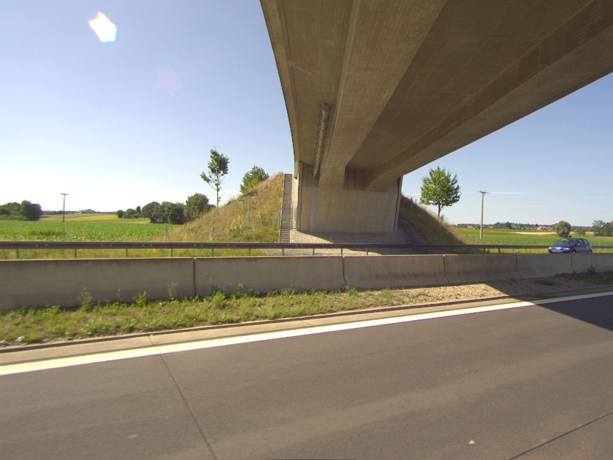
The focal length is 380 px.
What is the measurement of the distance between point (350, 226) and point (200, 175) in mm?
15119

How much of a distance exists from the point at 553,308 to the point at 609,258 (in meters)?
11.6

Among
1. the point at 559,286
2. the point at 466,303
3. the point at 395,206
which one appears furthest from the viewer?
the point at 395,206

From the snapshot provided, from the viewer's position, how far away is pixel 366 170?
105ft

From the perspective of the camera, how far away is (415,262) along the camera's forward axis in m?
10.3

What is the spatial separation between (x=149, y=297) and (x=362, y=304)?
13.4ft

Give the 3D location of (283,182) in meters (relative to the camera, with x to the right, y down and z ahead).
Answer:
(-2.30, -4.56, 37.82)

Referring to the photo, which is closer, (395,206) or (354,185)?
(354,185)

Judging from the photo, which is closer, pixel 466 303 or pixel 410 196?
pixel 466 303

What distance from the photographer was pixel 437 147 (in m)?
19.4

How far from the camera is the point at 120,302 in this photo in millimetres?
6459

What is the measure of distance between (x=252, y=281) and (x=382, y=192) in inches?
1115

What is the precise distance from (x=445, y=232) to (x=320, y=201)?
15237 millimetres

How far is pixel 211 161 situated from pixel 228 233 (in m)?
9.76

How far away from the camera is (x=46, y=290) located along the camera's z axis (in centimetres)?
613

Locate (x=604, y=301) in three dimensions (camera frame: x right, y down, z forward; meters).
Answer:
(6.98, 1.60, 8.69)

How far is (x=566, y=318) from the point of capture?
22.6ft

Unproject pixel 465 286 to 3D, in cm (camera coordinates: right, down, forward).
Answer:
(435, 147, 1023)

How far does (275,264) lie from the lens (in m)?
8.17

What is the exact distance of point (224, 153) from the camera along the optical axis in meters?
37.0

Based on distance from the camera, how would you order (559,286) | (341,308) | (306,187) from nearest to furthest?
(341,308)
(559,286)
(306,187)

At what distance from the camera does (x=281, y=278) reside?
819 centimetres

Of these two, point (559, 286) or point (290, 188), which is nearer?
point (559, 286)
